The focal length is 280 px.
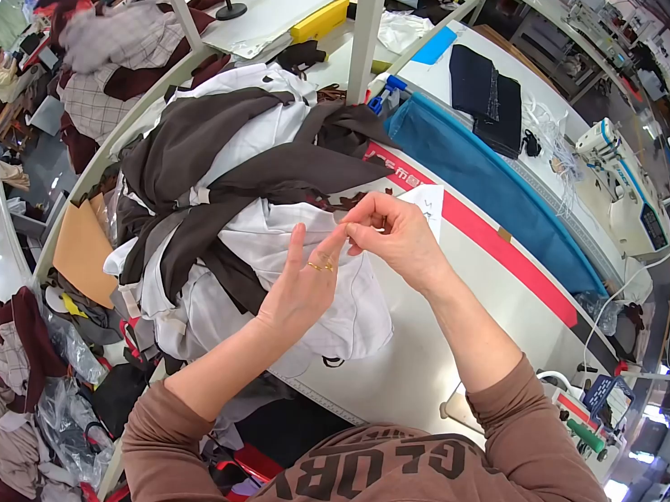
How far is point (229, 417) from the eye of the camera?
0.606 m

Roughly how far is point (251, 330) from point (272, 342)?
0.025 metres

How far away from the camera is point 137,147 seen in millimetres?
327

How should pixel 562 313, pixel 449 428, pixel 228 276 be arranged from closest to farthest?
pixel 228 276, pixel 449 428, pixel 562 313

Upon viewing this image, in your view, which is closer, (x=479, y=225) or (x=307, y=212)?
(x=307, y=212)

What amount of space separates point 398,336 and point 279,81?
0.594 meters

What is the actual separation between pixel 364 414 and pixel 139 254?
49.0cm

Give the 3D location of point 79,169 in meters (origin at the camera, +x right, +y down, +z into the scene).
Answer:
(-1.057, -0.351, 0.748)

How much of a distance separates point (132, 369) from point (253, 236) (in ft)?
1.726

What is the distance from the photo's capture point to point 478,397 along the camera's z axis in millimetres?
252

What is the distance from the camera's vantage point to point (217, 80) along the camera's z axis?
15.11 inches

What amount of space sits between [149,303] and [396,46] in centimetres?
104.9

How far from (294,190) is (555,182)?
73.8cm

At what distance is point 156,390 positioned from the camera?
0.725 feet

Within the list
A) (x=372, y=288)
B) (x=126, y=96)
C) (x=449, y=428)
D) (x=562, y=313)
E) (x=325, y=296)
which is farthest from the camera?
(x=126, y=96)

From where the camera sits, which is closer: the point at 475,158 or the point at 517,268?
the point at 517,268

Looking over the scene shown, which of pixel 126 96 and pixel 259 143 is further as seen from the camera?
pixel 126 96

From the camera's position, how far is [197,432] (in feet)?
0.738

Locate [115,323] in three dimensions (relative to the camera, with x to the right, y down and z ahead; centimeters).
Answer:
(-60.8, 19.7, 57.5)

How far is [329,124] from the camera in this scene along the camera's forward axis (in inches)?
19.83

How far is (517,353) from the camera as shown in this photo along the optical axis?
0.245 meters

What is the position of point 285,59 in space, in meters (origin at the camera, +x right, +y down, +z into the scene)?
(-0.150, -0.599, 0.710)

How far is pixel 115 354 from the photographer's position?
0.559 m
